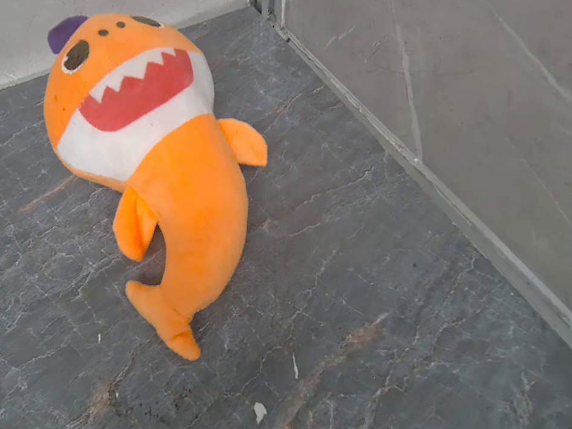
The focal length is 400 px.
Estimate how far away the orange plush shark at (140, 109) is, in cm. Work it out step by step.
Physical span: about 18.9 cm
Opposite edges: (94, 16), (228, 282)
Span in the image = sqrt((228 - 94)^2 + (282 - 16)^2) = 298 px
Distance = focal length * physical span / span in the image = 400 * 18.9 / 298 = 25.4 cm
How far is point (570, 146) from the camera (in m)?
0.260
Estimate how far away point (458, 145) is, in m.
0.340
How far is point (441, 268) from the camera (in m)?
0.275
